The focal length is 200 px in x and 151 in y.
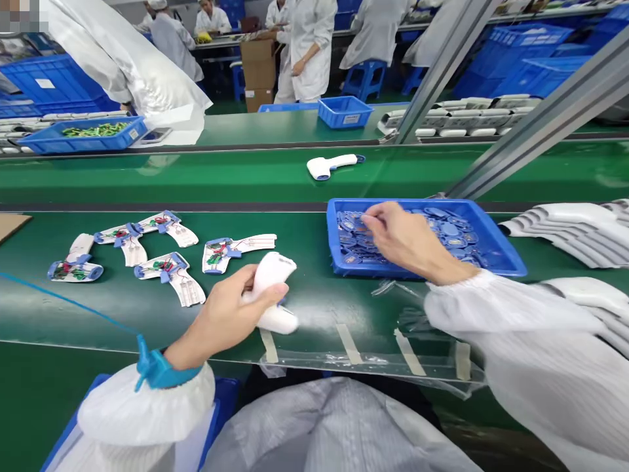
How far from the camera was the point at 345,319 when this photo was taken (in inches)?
13.14

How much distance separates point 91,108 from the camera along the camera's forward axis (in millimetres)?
1217

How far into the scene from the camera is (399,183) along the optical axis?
2.705 ft

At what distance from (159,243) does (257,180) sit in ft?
2.935

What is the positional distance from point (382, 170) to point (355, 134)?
0.210 m

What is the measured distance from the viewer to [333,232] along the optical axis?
35.1 cm

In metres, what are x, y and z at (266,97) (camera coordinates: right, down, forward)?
(-0.545, -2.128, 2.257)

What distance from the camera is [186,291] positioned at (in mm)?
312

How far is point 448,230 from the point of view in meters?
0.401

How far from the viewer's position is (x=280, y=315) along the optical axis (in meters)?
0.276

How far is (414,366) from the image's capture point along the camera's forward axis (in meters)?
0.308

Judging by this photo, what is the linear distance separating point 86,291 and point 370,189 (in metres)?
0.934

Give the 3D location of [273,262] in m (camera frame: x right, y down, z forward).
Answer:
(-0.048, 0.041, 0.234)

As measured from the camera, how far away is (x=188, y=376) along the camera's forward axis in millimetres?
174

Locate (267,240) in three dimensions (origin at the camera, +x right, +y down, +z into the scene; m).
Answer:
(-0.093, 0.011, 0.394)
